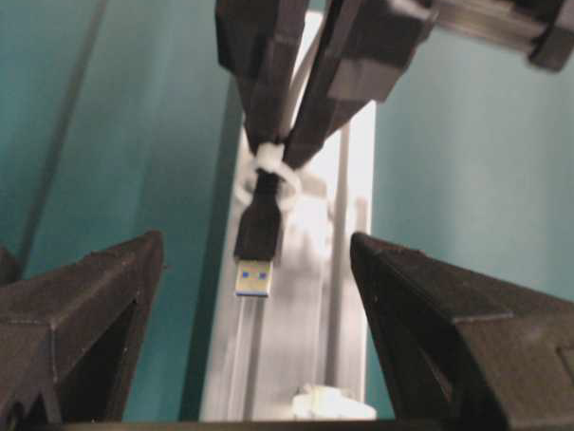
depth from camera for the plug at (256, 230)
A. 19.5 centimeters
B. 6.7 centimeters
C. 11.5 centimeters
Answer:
A
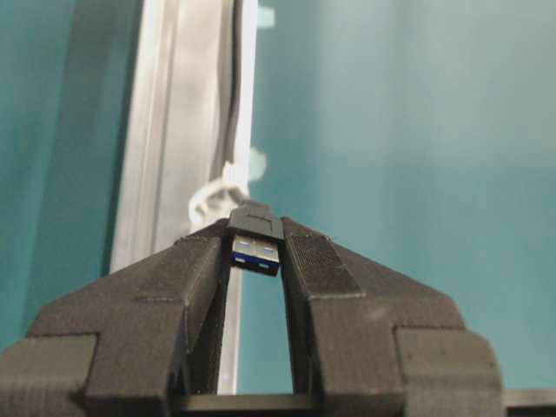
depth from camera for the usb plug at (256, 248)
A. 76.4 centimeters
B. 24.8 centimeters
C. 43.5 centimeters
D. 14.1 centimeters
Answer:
D
